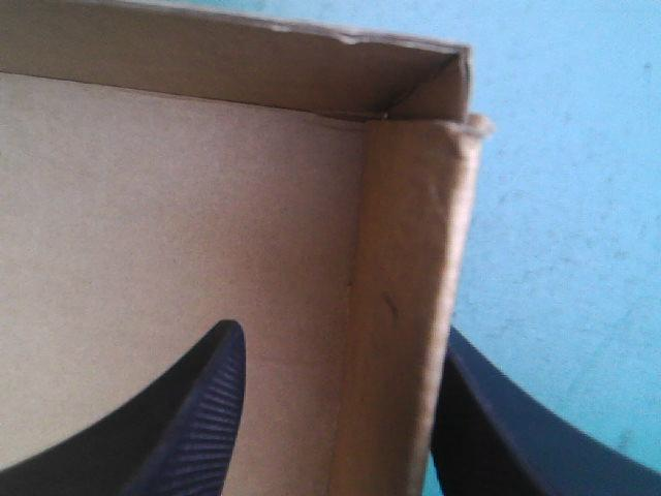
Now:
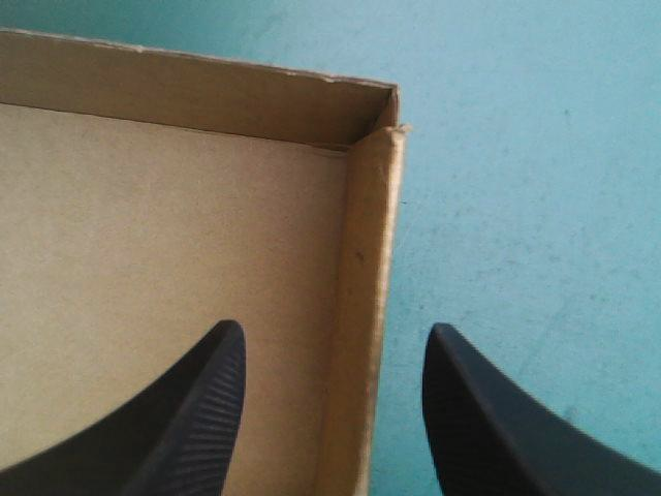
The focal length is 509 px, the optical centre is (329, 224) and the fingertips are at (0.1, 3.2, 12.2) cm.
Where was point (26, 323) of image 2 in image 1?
out of view
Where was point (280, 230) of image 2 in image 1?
[277, 225]
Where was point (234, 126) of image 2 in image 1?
[212, 90]
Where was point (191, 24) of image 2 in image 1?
out of view
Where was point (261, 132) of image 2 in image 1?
[248, 98]
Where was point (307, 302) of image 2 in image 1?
[313, 313]
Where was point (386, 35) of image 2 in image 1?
out of view
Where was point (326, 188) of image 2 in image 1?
[338, 171]
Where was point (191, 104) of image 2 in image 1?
[152, 63]
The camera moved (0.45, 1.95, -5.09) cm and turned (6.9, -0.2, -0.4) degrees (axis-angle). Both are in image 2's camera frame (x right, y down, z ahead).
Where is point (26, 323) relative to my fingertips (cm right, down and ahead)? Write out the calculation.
In image 1: out of view, so can't triangulate
Depth by eye ≈ 23.0 cm
Right of the camera ≈ -13.5 cm
Down from the camera ≈ 4.5 cm
Offset = (right, down, depth) - fingertips = (-13.5, 4.5, 23.0) - (0.1, 3.2, 12.2) = (-13.6, 1.3, 10.8) cm
Would closing now pinch that exact spot? no
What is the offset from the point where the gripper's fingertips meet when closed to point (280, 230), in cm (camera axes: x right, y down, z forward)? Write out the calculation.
In image 1: (277, 225)
Lens distortion: small
Corrected for the turn = (277, 225) rotated by (-6.9, 0.2, 0.4) degrees = (278, 286)
Disparity in y = 286 - 230 = 56 px
Pixels from centre = 286 - 224 = 62 px
Depth = (focal length × move down - pixels from centre × move ahead) / disparity = (509 × 1.95 - 62 × (-5.09)) / 56 = (992.55 - (-315.58)) / 56 = 1308.13 / 56 = 23.4 cm
Right of the camera = (x - centre x) × depth / focal length = (280 - 329) × 23.4 / 509 = -2.3 cm
Down from the camera = (y - centre y) × depth / focal length = (230 - 224) × 23.4 / 509 = 0.3 cm
Offset = (right, down, depth) - fingertips = (-2.3, 0.3, 23.4) - (0.1, 3.2, 12.2) = (-2.4, -2.9, 11.2) cm
Would closing now pinch that exact spot? no
